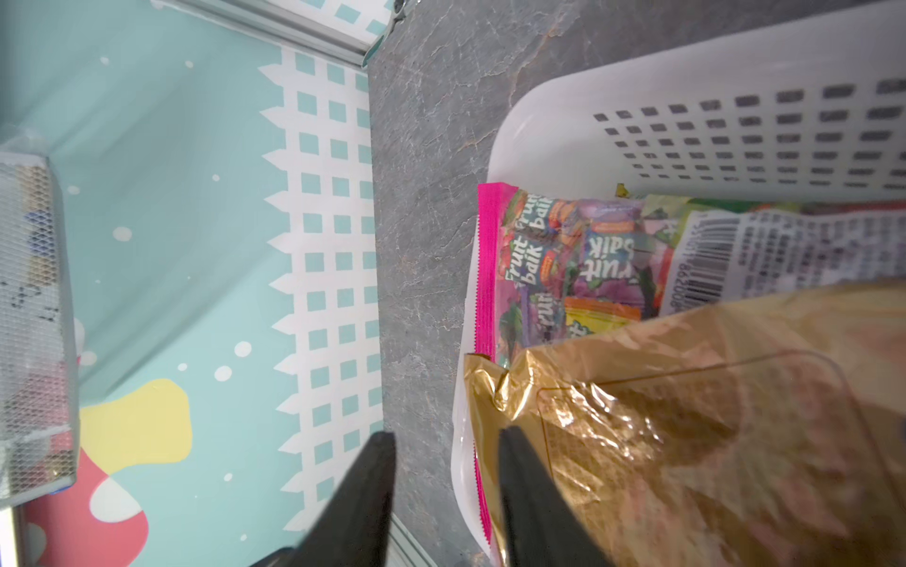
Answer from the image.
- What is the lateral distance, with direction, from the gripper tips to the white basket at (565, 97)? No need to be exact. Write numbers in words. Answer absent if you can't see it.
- Right by six centimetres
